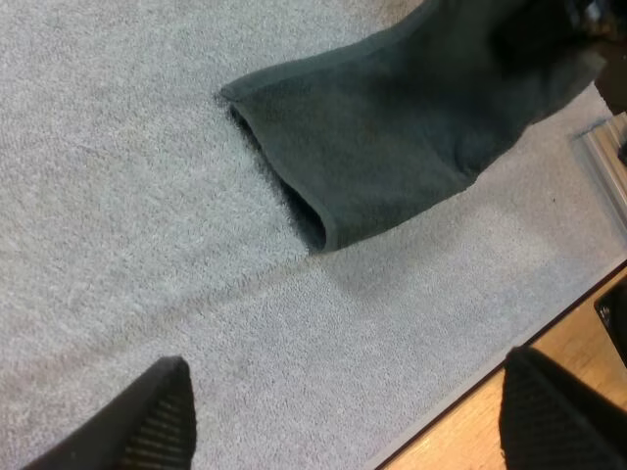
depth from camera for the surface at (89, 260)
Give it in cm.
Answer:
33.0 centimetres
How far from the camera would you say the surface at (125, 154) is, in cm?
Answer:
35.7 centimetres
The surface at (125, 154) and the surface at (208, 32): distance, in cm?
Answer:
11.2 centimetres
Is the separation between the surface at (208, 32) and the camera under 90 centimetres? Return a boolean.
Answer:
true
